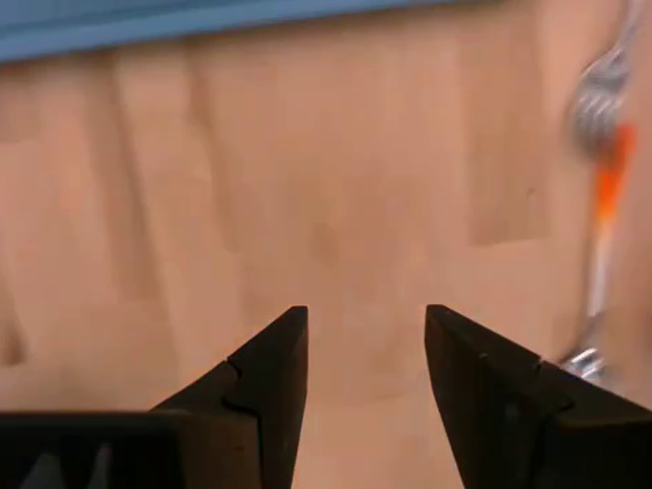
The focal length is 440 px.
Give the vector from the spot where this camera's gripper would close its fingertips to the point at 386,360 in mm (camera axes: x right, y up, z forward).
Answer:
(29, -55, 170)

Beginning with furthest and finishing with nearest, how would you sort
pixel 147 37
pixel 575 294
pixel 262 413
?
pixel 575 294 > pixel 147 37 > pixel 262 413

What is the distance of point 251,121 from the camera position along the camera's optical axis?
0.811 ft

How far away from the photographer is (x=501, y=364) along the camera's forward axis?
0.071 m

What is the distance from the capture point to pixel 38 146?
0.810ft

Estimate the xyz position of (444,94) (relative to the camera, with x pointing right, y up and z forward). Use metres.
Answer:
(0.066, 0.084, 0.246)

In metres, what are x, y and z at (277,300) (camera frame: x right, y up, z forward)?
(-0.030, -0.035, 0.270)

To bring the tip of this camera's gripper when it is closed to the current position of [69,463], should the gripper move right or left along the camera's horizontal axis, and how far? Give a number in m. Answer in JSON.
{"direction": "left", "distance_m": 0.030}

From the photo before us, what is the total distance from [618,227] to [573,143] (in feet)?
0.195

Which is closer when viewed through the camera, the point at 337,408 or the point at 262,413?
the point at 262,413

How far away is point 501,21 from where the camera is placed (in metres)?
0.239

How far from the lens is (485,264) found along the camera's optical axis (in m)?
0.267

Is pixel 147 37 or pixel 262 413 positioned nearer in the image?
pixel 262 413

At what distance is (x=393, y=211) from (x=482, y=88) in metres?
0.084

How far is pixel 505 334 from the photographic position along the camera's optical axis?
0.909ft

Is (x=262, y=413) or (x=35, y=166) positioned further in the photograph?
(x=35, y=166)

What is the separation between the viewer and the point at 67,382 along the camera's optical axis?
0.278 meters

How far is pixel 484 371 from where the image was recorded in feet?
0.235

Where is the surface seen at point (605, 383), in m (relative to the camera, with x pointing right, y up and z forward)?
(0.183, -0.091, 0.285)

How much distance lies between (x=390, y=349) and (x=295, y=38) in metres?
0.192

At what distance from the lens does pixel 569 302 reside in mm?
273

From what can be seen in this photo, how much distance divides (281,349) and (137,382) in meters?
0.241

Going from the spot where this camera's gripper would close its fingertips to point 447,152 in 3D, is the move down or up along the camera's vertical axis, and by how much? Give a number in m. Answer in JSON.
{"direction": "up", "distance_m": 0.072}

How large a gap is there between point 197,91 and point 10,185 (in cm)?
12.3

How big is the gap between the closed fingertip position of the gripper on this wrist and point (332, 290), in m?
0.160

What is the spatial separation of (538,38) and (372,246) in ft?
0.481

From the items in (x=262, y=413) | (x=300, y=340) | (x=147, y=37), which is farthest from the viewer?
(x=147, y=37)
